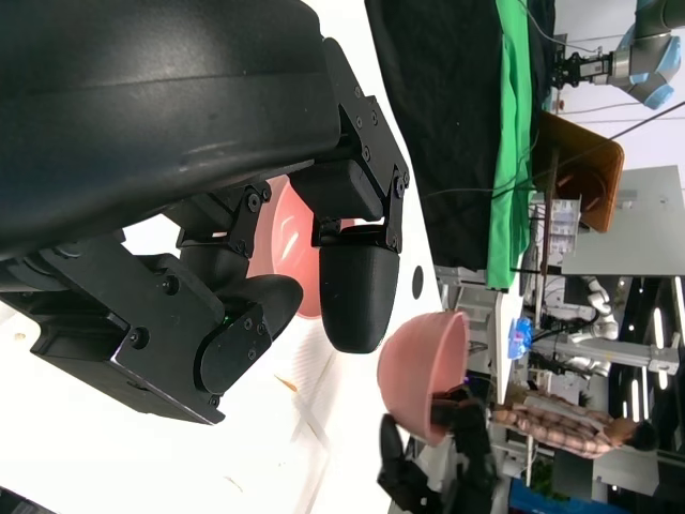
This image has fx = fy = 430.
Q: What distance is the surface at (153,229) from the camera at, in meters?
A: 0.250 m
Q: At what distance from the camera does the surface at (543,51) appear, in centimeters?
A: 108.1 cm
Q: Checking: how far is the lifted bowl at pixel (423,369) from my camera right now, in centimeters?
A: 32.7 cm
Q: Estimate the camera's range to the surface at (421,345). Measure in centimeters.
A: 34.1 cm
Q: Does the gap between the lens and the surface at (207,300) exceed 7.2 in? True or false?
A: false
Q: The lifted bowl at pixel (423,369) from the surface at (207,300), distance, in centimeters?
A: 26.0 cm
